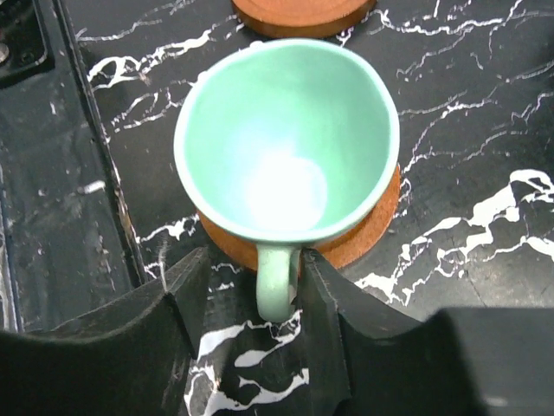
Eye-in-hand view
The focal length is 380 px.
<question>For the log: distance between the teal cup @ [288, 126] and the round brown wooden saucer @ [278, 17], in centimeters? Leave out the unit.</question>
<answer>10.5</answer>
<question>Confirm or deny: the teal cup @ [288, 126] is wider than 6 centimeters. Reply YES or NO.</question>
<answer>YES.</answer>
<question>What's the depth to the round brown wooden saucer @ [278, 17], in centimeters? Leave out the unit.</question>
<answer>24.9</answer>
